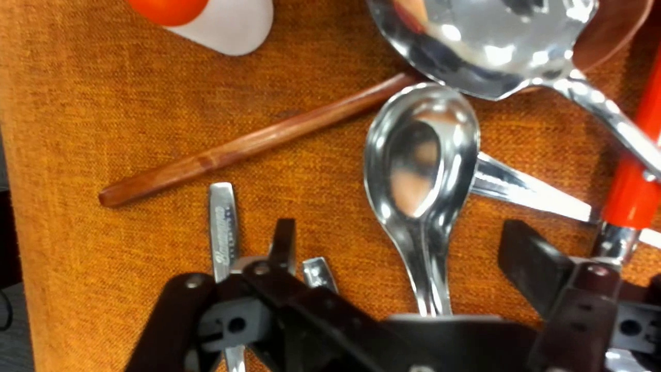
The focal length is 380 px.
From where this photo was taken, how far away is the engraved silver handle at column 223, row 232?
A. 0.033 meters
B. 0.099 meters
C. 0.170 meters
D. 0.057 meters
C

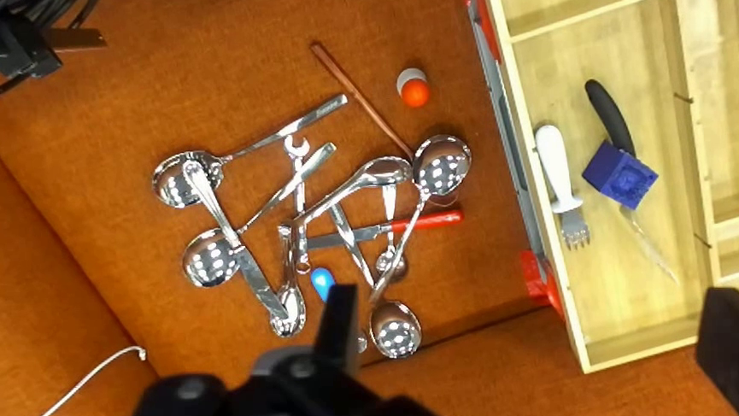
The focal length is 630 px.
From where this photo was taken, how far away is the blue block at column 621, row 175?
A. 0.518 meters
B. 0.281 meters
A

